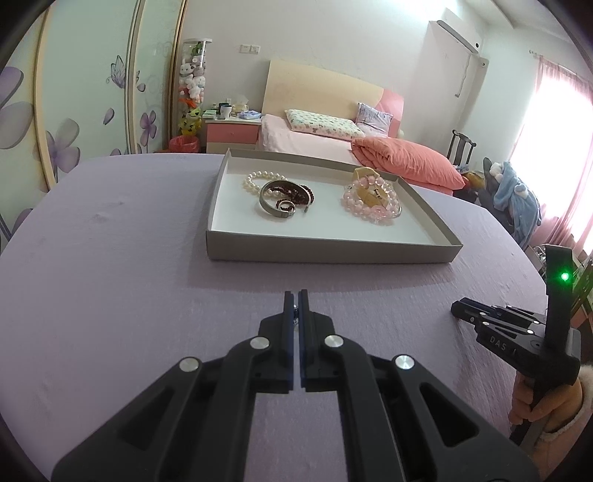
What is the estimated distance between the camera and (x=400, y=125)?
223.1cm

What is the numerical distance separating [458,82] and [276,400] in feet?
11.495

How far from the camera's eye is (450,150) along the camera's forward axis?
2.034 meters

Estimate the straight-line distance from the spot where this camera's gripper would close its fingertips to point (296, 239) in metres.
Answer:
0.077

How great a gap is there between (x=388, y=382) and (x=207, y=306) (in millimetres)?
145

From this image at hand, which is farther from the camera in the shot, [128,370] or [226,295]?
[226,295]

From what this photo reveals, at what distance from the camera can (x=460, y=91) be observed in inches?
75.46

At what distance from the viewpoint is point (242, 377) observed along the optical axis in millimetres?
62

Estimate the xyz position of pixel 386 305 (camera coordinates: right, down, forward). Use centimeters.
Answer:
(8.9, 6.2, 20.6)

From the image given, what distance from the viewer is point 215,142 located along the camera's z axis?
1703 mm

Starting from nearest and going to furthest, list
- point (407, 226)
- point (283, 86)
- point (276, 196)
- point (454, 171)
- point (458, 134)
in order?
1. point (276, 196)
2. point (407, 226)
3. point (454, 171)
4. point (283, 86)
5. point (458, 134)

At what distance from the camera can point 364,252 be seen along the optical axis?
0.740 feet

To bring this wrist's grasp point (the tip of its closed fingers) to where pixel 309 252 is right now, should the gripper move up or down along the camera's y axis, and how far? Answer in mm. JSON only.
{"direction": "up", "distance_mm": 25}

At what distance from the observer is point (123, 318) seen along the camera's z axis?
0.136 metres

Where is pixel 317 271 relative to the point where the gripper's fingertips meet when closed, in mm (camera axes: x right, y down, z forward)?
(21, -6, 91)

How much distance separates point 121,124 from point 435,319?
61.47 inches

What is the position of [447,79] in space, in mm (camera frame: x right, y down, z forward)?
(1893, -2030, 1817)

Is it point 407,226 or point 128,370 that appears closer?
point 128,370

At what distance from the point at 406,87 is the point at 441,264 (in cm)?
261.5

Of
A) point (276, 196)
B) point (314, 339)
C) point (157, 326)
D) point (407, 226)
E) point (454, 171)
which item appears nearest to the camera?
point (314, 339)

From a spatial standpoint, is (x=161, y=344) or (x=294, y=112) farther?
(x=294, y=112)

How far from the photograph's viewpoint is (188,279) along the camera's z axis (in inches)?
7.17

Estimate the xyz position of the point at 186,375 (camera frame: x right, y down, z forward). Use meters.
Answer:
(-0.037, 0.045, 0.060)

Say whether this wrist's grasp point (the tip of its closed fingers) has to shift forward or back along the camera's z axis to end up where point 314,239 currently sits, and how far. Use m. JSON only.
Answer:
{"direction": "forward", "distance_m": 0.071}

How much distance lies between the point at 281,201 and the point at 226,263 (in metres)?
0.116

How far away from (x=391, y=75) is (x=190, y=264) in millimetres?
2662

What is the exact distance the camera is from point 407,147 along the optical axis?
1.221m
